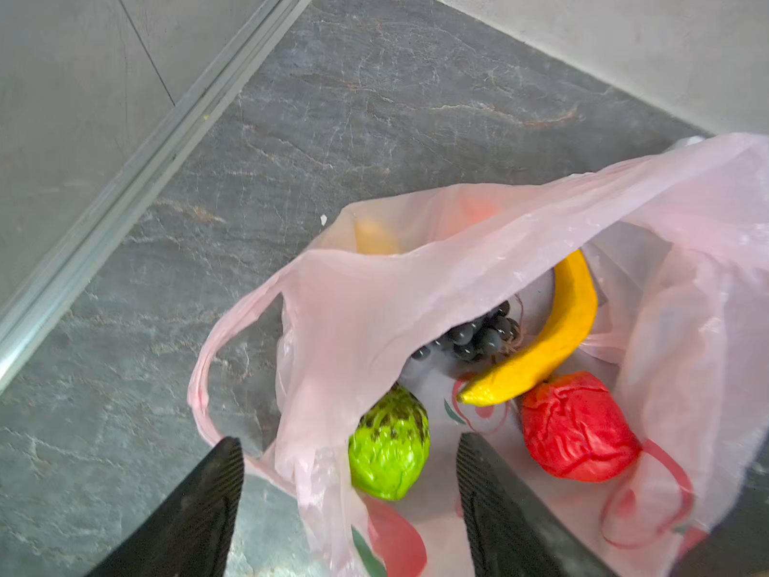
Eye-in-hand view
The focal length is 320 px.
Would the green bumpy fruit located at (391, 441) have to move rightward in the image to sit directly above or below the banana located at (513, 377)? yes
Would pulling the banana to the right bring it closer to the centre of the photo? no
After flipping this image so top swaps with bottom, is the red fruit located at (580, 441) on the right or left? right
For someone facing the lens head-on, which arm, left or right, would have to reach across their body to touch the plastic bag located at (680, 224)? right
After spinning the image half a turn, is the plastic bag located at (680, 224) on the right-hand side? no
